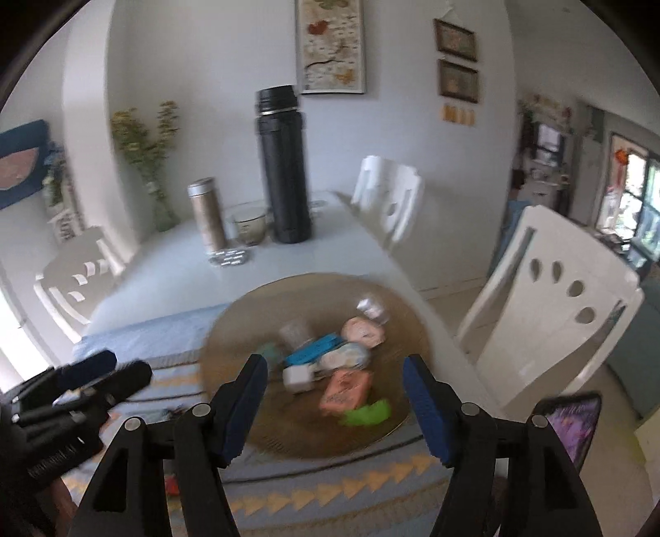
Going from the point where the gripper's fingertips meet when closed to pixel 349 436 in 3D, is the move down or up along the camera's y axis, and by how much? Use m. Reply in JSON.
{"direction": "down", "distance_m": 0.103}

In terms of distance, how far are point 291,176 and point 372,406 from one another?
0.470m

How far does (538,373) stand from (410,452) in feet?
1.414

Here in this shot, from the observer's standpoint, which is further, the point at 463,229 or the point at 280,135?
the point at 463,229

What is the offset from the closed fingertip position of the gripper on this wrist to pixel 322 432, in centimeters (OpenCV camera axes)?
(-1.2, 11.1, 11.3)

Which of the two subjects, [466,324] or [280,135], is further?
[466,324]

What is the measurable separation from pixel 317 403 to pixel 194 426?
0.240m

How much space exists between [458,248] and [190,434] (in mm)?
1576

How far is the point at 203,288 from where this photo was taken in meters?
0.493

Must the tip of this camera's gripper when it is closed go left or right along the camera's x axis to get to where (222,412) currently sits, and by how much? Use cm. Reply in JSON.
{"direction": "left", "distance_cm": 4.0}

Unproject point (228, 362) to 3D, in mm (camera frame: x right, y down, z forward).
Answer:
(-133, 88, 298)

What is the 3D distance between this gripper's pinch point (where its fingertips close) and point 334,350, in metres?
0.206

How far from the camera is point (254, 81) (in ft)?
2.125

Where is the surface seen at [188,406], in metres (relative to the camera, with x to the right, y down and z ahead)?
(-0.195, 0.153, 0.281)

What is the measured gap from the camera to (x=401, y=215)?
0.669 metres

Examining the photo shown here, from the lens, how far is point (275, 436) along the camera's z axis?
0.743 feet

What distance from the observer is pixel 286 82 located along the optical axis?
0.683 metres

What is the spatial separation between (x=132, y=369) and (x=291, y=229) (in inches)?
20.44

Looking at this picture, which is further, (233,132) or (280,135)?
(233,132)

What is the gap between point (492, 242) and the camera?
4.659ft

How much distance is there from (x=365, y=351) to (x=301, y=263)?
284mm

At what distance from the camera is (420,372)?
99 millimetres

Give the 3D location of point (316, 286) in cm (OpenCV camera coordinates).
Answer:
(-2.4, -1.1, 37.5)

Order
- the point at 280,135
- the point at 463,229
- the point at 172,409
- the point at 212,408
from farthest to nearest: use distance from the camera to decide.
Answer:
the point at 463,229, the point at 280,135, the point at 172,409, the point at 212,408

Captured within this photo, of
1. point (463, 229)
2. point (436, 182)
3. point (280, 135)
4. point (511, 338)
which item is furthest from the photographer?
point (463, 229)

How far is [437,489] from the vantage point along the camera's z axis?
0.622ft

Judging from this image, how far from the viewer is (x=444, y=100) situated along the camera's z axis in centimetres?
83.4
